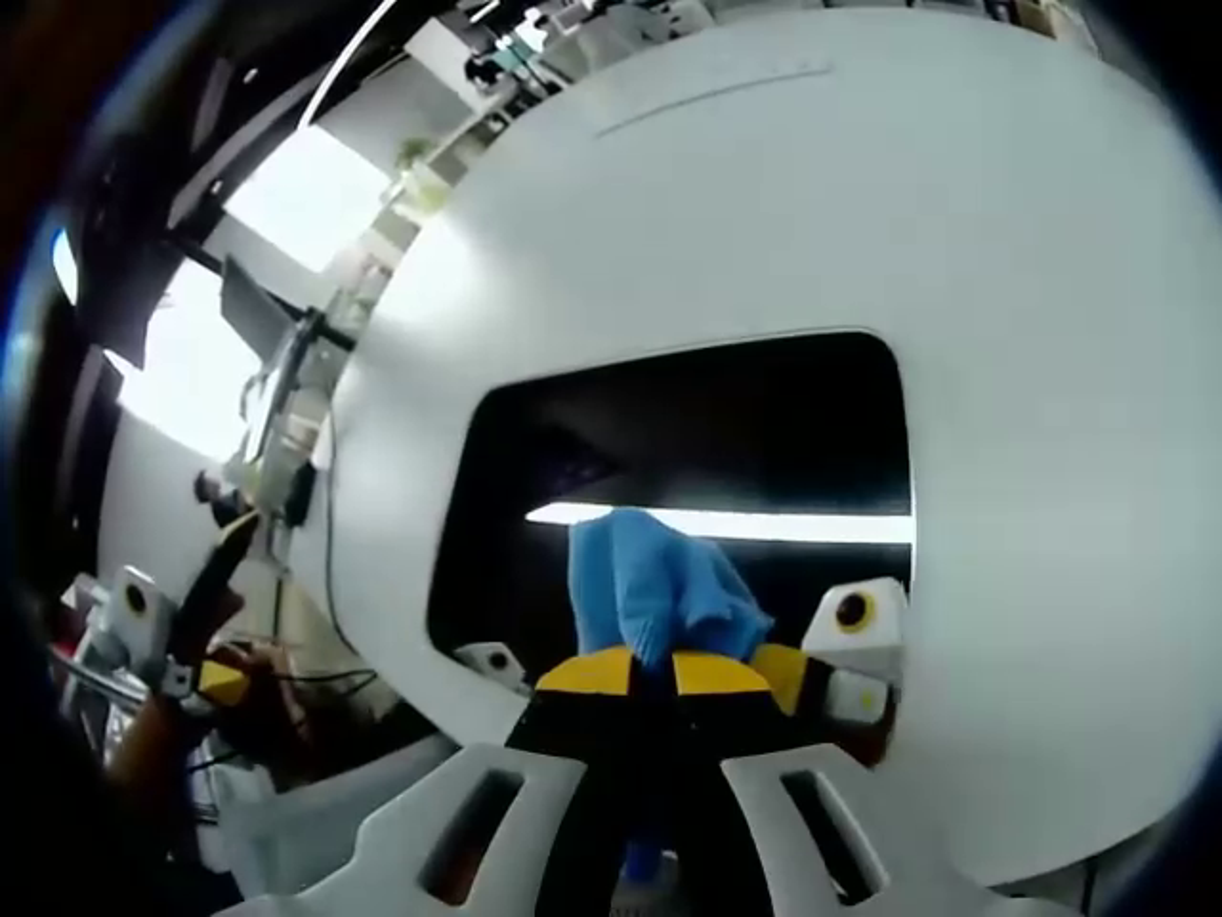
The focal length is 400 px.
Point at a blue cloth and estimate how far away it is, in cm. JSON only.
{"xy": [655, 591], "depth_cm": 10.6}
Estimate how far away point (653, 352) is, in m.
0.184
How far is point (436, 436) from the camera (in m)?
0.268
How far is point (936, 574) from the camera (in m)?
0.095
